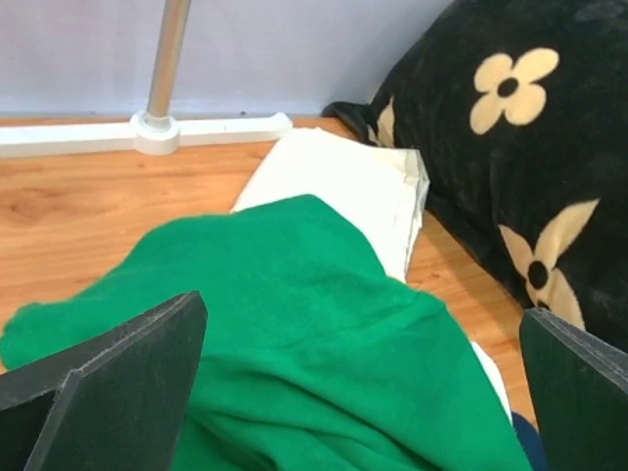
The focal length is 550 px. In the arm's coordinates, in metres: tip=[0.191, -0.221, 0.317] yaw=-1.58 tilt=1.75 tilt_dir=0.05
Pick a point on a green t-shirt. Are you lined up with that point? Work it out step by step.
Green t-shirt: at (350, 449)
Spot straight below the gripper: (305, 427)
Offset right in the image ≈ 0.017 m
Offset up in the image ≈ -0.002 m
Image right, in the arm's axes = (cos(yaw), sin(yaw)) = (cos(-1.58), sin(-1.58)) = (-0.009, -1.000)
Image up, in the arm's axes = (-sin(yaw), cos(yaw)) = (1.000, -0.009)
Move = offset right * image right + offset up * image up = 0.017 * (-0.009, -1.000) + (-0.002) * (1.000, -0.009) = (-0.002, -0.017) m
Target = tip + move = (0.191, -0.221) + (-0.002, -0.017) = (0.189, -0.238) m
Length of the move = sqrt((-0.002)^2 + (-0.017)^2) = 0.017 m
Lined up (within 0.02 m)? 0.017 < 0.02, so yes
